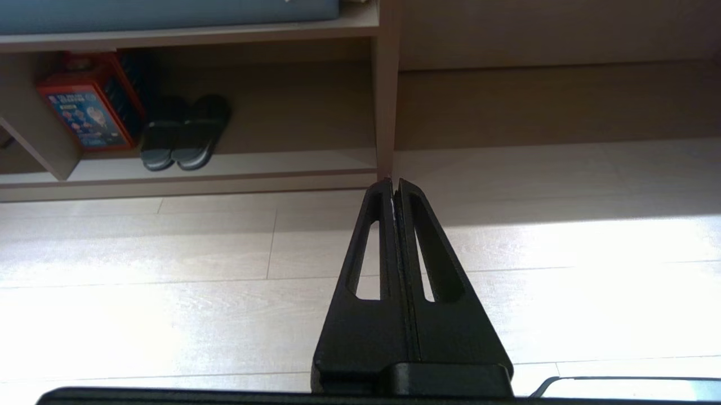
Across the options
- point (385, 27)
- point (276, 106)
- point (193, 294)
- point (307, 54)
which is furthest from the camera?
point (307, 54)

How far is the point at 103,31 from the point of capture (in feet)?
2.120

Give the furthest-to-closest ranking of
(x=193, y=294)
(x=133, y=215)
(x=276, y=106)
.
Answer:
(x=276, y=106) > (x=133, y=215) > (x=193, y=294)

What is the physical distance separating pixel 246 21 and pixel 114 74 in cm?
49.5

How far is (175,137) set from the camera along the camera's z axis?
94.7cm

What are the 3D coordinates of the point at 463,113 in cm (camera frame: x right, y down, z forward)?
(31.7, -28.9, 113.7)

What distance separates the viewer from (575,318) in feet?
2.426

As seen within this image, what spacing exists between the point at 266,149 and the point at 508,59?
0.886 meters

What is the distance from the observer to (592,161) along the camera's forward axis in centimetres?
99.9

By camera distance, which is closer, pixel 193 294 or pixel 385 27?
pixel 385 27

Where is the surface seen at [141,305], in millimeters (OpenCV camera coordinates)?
(-475, 214, 780)

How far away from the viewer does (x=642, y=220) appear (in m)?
0.878

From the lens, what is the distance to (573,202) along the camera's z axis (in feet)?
3.009

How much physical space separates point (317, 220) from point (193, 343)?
377 millimetres

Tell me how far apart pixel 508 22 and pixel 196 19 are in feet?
3.123

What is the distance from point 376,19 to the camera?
2.092 ft

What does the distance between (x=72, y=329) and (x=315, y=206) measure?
574 mm

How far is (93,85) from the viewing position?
32.77 inches

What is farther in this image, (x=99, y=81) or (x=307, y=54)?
(x=307, y=54)

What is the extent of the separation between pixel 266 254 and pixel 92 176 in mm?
501

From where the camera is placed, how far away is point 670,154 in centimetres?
100.6

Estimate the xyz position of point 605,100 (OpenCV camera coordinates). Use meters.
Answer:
(0.776, -0.337, 1.156)

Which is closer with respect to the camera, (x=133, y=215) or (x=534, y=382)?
(x=534, y=382)
